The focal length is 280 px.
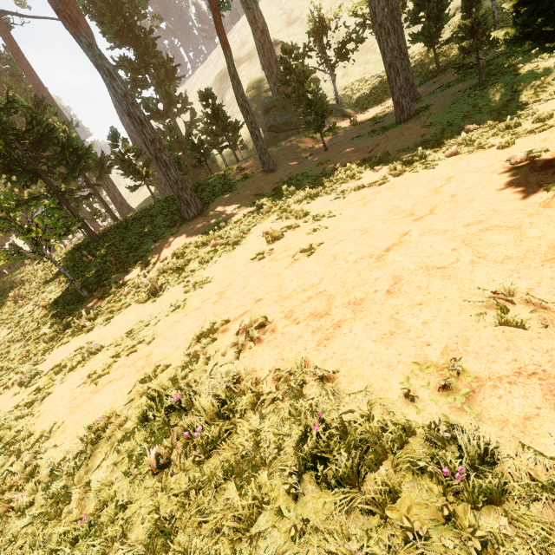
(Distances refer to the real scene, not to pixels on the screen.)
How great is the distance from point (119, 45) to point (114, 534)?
41766 mm

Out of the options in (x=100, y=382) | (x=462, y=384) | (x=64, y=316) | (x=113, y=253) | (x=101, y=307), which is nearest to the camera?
(x=462, y=384)

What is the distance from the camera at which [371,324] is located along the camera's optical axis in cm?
350

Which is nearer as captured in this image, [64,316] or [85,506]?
[85,506]

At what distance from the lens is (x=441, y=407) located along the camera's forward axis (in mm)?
2332

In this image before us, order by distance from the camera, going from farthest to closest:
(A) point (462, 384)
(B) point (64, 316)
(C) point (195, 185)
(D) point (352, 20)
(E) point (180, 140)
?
(D) point (352, 20)
(E) point (180, 140)
(C) point (195, 185)
(B) point (64, 316)
(A) point (462, 384)

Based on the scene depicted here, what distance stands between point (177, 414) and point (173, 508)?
1.19 metres

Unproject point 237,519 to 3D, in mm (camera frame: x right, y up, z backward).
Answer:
(-302, -1813, -2076)

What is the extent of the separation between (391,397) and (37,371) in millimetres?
9944

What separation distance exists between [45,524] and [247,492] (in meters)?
2.54

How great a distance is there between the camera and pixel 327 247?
6242 millimetres

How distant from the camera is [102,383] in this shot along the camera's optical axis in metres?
5.57

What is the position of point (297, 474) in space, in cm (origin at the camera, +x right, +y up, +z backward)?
(16, -162, -228)

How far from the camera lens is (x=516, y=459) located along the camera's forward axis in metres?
1.91

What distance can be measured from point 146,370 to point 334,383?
12.5 ft

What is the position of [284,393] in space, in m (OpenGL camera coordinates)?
(0.08, -1.28, -3.07)

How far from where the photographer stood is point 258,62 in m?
49.8

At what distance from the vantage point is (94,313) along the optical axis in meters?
10.9

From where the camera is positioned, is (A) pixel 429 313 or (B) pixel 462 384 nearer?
(B) pixel 462 384

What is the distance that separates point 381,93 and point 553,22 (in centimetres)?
2624

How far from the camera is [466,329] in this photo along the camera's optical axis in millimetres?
2971

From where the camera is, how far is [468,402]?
2.31 m

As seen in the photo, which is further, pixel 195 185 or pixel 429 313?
pixel 195 185
